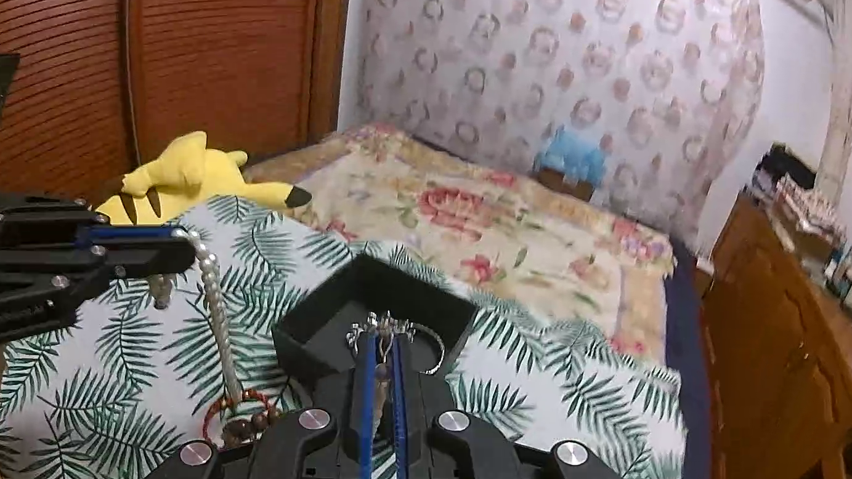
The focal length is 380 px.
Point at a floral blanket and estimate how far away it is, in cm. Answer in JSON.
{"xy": [527, 244], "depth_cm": 106.2}
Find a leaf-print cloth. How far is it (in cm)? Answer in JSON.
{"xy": [99, 399], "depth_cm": 25.6}
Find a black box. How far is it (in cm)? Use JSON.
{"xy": [311, 335], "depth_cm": 34.9}
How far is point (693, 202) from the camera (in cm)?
150.2
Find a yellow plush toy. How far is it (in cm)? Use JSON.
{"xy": [188, 174], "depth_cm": 70.5}
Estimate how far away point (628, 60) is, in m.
1.433
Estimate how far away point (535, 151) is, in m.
1.937
